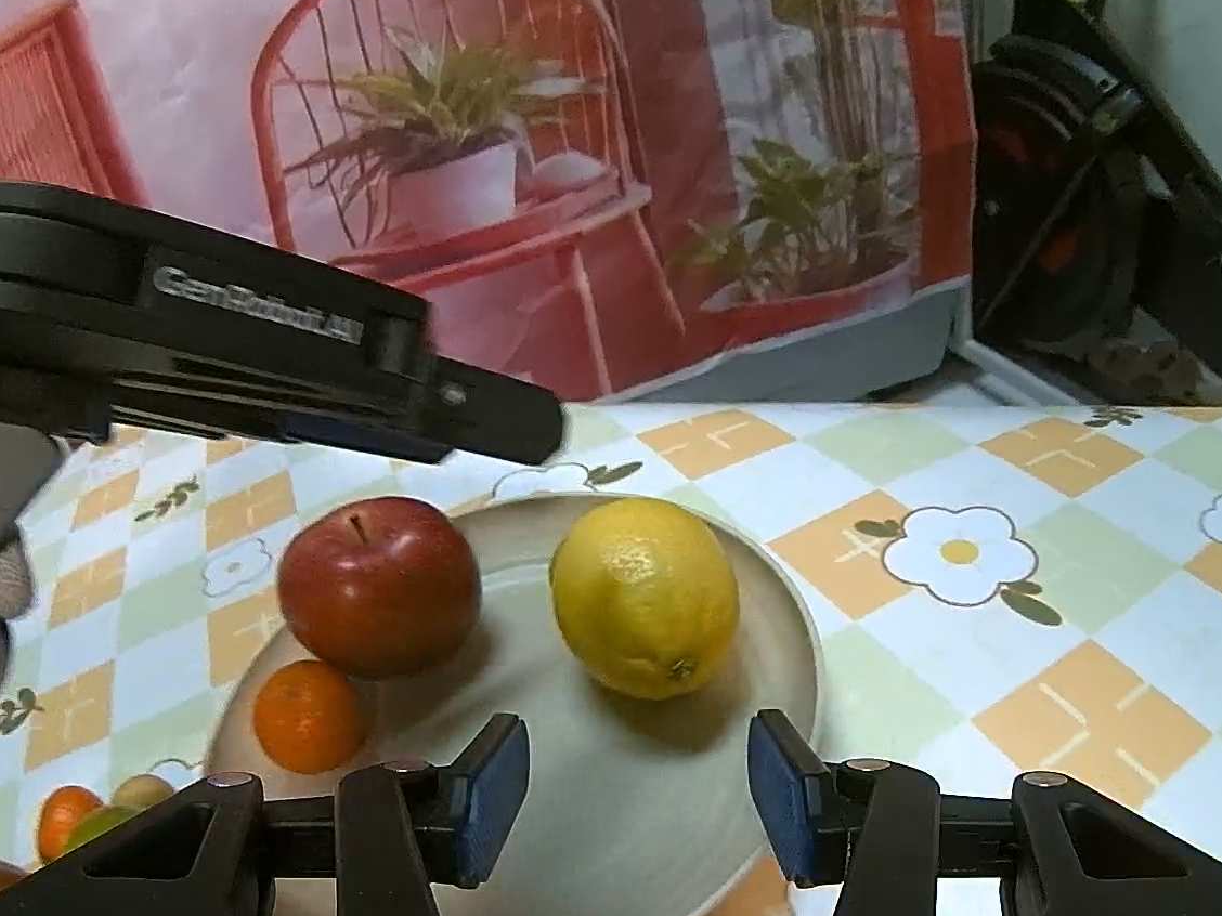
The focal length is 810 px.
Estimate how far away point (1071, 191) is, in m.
0.947
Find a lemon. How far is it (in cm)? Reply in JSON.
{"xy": [641, 581], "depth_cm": 22.0}
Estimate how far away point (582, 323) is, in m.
0.955
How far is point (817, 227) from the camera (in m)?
1.004
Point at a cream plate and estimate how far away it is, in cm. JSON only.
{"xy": [635, 831], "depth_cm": 21.5}
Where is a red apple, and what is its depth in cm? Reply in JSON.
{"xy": [377, 586], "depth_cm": 24.3}
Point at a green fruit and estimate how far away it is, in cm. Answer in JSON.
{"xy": [135, 786], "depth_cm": 23.0}
